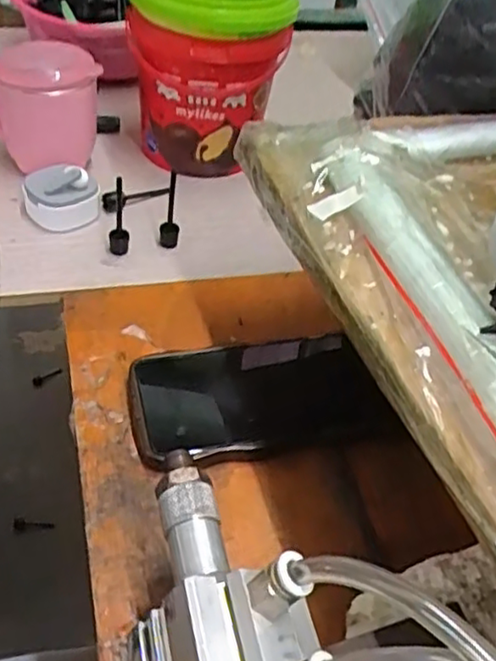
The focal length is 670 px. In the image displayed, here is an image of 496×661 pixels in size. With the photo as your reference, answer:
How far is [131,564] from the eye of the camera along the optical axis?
32.6 centimetres

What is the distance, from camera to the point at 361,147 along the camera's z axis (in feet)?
1.10

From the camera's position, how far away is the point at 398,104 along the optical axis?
485 mm

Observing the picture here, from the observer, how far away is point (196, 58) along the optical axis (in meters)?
0.49

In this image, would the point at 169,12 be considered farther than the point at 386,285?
Yes

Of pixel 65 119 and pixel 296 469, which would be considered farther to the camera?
pixel 65 119

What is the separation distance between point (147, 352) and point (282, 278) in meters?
0.12

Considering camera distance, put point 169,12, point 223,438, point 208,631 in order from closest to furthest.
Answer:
point 208,631
point 223,438
point 169,12

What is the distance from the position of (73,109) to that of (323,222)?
30.6cm

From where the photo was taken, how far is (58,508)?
3.557ft

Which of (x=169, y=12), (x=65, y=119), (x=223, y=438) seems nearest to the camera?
(x=223, y=438)

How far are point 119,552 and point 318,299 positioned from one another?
0.21 meters

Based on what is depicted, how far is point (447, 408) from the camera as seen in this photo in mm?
235

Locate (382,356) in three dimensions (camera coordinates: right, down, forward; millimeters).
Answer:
(52, 10, 260)

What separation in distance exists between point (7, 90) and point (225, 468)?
1.125 feet

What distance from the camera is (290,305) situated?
1.516ft

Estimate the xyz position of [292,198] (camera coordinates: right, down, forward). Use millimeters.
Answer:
(22, -66, 331)

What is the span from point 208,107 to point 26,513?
0.81 meters

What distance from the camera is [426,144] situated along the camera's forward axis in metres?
0.36

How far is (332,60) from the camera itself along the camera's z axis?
85.4 cm

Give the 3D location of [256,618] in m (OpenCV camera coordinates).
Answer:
(0.003, 0.094, 0.222)

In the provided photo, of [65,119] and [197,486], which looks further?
[65,119]

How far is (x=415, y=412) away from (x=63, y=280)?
1.013 ft
